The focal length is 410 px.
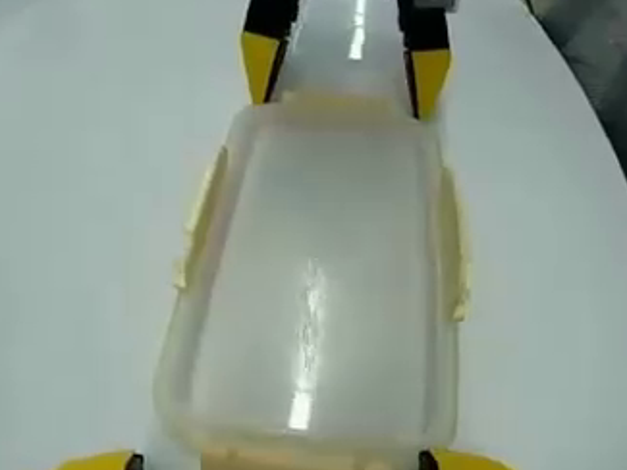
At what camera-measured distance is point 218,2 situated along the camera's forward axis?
1.081 ft

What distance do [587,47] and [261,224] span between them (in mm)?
379

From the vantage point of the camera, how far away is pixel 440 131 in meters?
0.223

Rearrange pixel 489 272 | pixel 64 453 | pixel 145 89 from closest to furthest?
pixel 64 453 < pixel 489 272 < pixel 145 89

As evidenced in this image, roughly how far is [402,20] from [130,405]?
218 millimetres

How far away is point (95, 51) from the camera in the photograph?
0.293 metres

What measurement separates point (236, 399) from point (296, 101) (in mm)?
168

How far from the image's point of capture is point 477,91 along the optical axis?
0.249m

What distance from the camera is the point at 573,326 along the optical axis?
0.157m

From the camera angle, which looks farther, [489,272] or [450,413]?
[489,272]

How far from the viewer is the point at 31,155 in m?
0.220

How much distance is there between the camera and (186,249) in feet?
0.572

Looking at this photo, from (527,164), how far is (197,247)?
185mm

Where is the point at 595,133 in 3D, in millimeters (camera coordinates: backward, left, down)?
(-234, -200, -76)

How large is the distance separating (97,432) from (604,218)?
0.275 meters

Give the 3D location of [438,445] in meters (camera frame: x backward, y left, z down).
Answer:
(-0.131, -0.047, 0.076)

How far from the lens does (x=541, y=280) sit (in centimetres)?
17.0

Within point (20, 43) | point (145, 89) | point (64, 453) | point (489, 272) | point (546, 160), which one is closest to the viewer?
point (64, 453)

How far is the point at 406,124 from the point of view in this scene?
225 millimetres

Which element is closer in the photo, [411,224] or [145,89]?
[411,224]

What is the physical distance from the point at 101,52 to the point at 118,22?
0.063 metres

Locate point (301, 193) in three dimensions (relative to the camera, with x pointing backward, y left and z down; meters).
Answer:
(-0.196, 0.006, -0.020)
